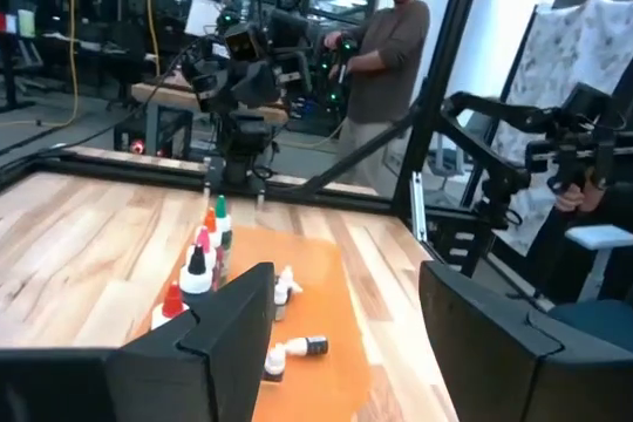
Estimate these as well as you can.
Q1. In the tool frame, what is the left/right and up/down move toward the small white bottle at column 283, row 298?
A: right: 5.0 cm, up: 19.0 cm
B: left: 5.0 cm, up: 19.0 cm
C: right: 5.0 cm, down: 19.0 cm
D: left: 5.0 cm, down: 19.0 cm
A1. D

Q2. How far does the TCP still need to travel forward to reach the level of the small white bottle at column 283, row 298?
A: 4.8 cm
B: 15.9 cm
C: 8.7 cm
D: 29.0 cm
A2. D

